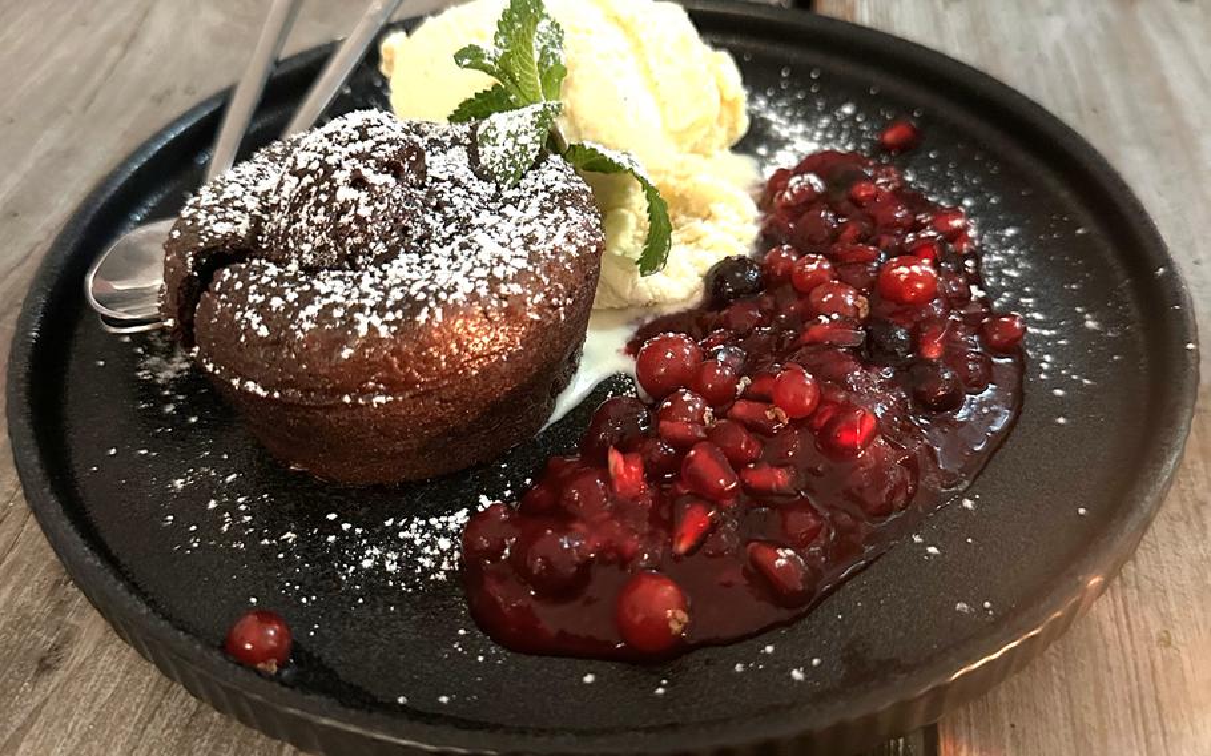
Input: Which of these two is further from the camera: the surface at (116, 81), the mint sprig at (650, 190)? Return JSON.
Output: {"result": "surface at (116, 81)"}
Input: What's the range from the camera to the berry compote, in centimetres? Roughly is fine. Return JSON.
Output: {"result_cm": 25}
Input: Please tell me the depth of the chocolate lava cake as seen from the camera. Use centimetres. Roughly is fine. Return JSON.
Output: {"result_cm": 25}
Input: I'd like the distance from the camera to the surface at (1193, 615). Use centimetres. Roughly is fine. Return JSON.
Output: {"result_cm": 25}
